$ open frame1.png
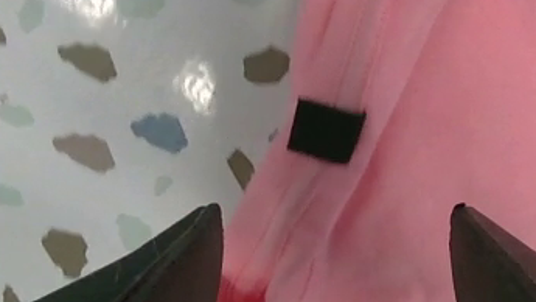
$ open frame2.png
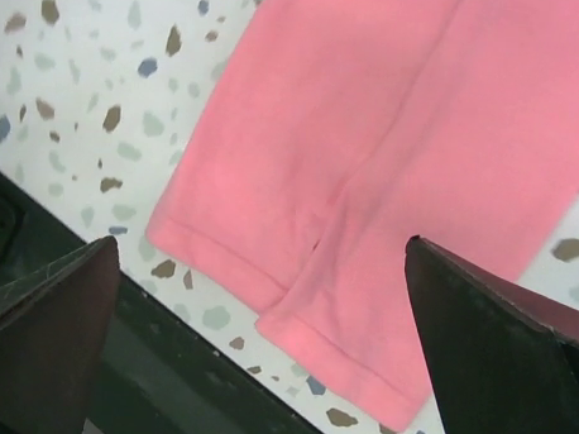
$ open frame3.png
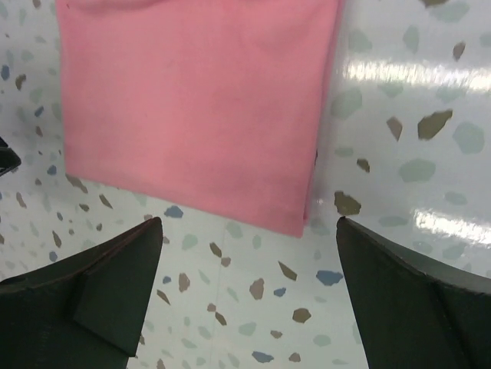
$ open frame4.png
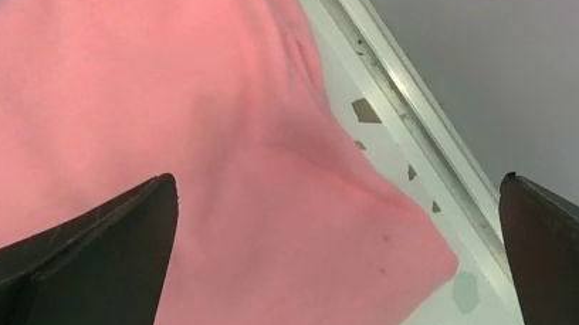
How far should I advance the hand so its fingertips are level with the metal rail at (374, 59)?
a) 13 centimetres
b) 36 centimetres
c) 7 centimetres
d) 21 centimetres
a)

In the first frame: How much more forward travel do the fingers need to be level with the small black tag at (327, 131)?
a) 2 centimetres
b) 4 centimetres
b)

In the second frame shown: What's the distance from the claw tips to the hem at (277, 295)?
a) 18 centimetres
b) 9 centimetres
a)

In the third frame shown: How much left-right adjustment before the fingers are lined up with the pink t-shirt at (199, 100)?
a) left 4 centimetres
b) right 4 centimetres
a)

